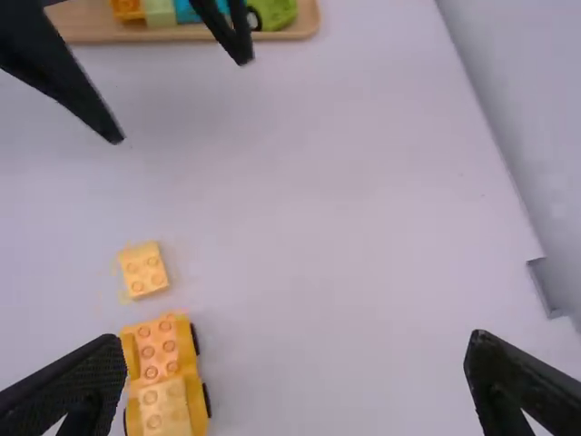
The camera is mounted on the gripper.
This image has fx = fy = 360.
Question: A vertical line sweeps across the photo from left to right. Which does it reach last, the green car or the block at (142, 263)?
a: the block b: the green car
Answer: b

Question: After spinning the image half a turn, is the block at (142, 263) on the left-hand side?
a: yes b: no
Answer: b

